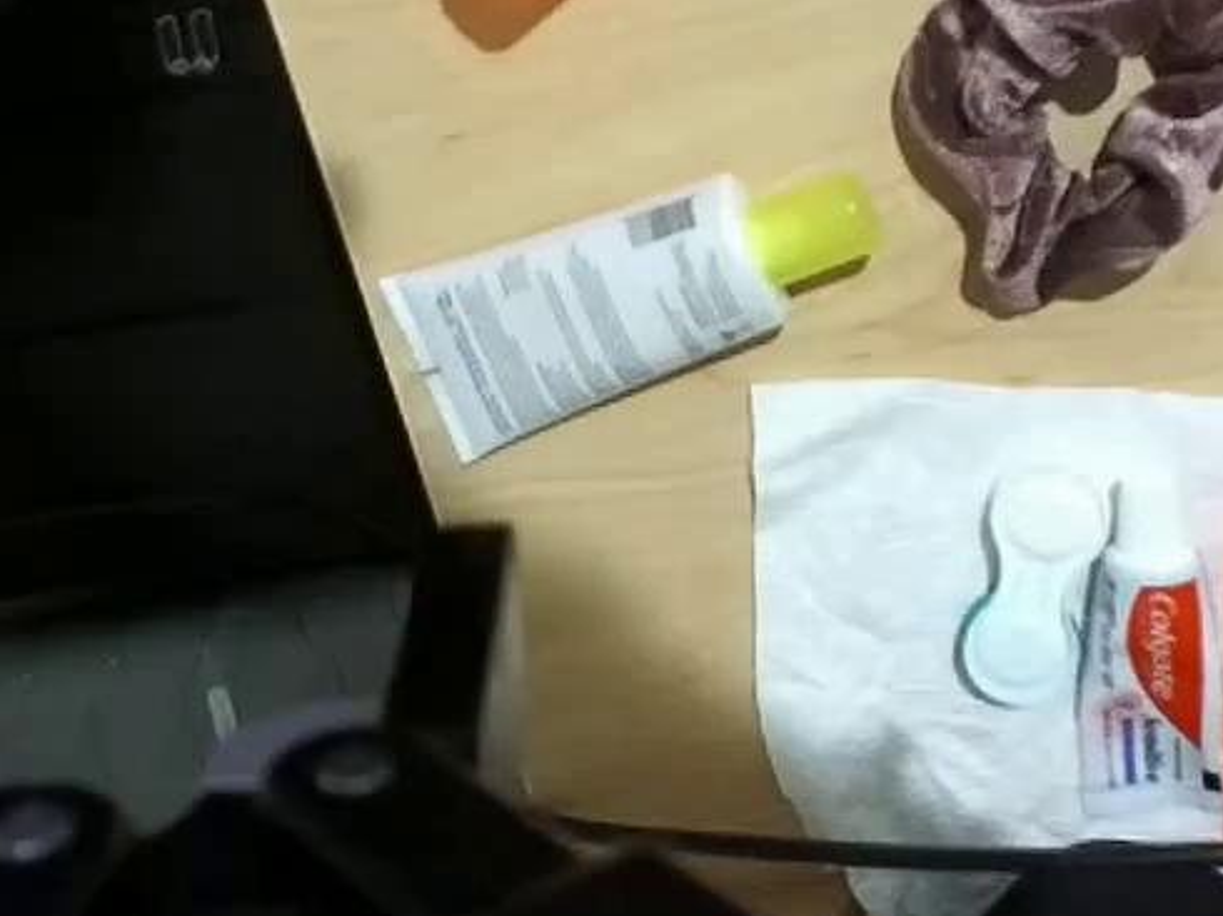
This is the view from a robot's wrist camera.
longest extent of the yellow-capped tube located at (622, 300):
12.6 centimeters
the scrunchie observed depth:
44.7 centimeters
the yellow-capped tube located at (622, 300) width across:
4.4 centimeters
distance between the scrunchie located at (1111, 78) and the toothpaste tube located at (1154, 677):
15.5 centimeters
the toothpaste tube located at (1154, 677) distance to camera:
47.8 centimeters
